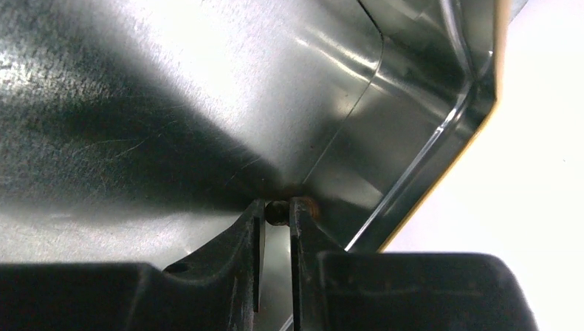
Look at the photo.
please estimate depth for the spot at pixel x=188, y=140
Measure in centimetres. Digits only. 9.8
Guess how far the spot at pixel x=374, y=213 is from the lens. Measure in centimetres. Digits only. 14.9
How far is the spot at pixel x=136, y=129 from where the picture was taken? Measure in centimetres. Digits only. 8.3
What's the camera's distance to the spot at pixel x=167, y=32? Measure in centimetres. Digits only. 7.3
Estimate depth: the spot at pixel x=75, y=205. Measure in centimetres. Digits only. 8.4
At what distance from the camera does the spot at pixel x=566, y=264 appear? Measure in centimetres. Digits only. 28.2
